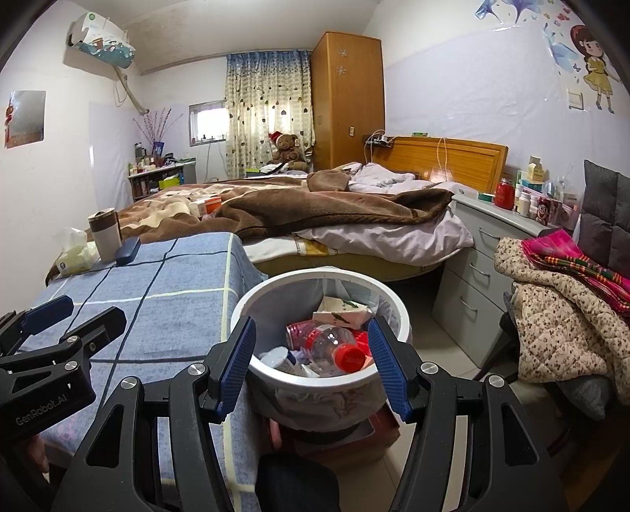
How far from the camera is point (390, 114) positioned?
71.79 inches

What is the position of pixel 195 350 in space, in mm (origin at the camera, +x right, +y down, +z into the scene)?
(-136, 106, 257)

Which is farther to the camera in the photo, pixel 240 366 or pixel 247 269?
pixel 247 269

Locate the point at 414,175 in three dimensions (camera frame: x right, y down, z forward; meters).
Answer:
(0.701, -0.568, 1.426)

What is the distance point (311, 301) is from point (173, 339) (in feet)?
0.776

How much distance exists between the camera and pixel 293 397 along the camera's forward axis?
0.226 metres

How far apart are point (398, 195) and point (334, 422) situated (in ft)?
2.844

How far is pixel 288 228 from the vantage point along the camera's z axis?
0.855 meters

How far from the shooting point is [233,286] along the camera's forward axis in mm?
406

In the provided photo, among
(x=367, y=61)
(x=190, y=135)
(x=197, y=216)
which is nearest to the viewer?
(x=197, y=216)

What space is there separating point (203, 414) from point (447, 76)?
1.818 metres

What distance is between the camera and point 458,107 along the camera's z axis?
1042 mm

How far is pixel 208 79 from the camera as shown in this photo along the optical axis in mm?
2066

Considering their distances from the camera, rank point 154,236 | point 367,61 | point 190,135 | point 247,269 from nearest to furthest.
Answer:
point 247,269 < point 154,236 < point 367,61 < point 190,135

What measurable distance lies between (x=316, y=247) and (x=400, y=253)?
0.286 metres

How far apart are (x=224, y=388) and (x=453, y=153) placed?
150.8 cm

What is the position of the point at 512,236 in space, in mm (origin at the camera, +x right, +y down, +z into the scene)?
(617, -77, 540)

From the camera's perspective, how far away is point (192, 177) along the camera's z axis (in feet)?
7.951

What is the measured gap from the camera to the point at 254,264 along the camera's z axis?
2.515 feet

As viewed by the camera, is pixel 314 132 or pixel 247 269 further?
pixel 314 132

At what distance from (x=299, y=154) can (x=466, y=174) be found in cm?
194.9

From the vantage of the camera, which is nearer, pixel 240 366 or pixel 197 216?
pixel 240 366

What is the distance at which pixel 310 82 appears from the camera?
7.346 feet
